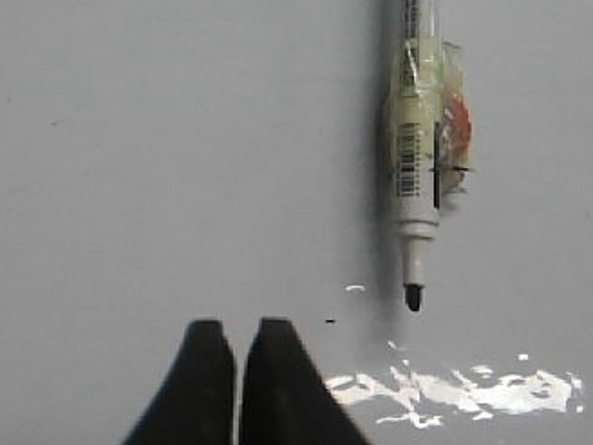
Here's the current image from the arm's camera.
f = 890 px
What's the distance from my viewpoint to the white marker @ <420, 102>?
Somewhere near 28.1 cm.
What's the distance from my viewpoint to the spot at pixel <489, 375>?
Somewhere near 28.9 cm.
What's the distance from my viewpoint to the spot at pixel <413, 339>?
Somewhere near 28.9 cm.
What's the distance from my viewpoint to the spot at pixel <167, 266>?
Somewhere near 28.5 cm.
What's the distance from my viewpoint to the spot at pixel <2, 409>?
Somewhere near 27.1 cm.
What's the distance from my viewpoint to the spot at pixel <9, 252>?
Somewhere near 28.1 cm.
